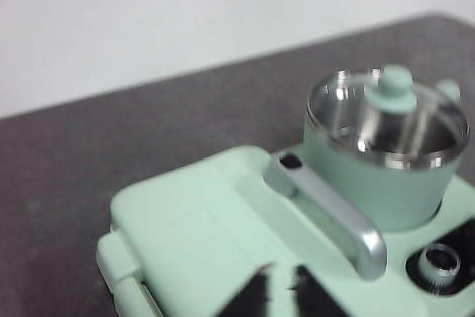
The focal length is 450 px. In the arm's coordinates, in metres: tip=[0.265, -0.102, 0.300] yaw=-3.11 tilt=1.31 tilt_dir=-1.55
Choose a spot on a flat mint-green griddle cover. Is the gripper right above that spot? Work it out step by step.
Flat mint-green griddle cover: pixel (216, 243)
Spot straight below the gripper: below the picture
Offset right in the picture ≈ -0.053 m
Offset up in the picture ≈ 0.189 m
Picture right, in the arm's axes = (cos(yaw), sin(yaw)) = (cos(-3.11), sin(-3.11)) = (-1.000, -0.032)
Picture up, in the arm's axes = (-sin(yaw), cos(yaw)) = (0.032, -1.000)
Move = offset right × picture right + offset up × picture up = -0.053 × (-1.000, -0.032) + 0.189 × (0.032, -1.000) = (0.059, -0.187) m
New position = tip + move = (0.265, -0.102) + (0.059, -0.187) = (0.324, -0.289) m
Length of the move = √(0.059² + (-0.187)²) = 0.196 m
Lined up (within 0.02 m)? 0.196 ≥ 0.02, so no
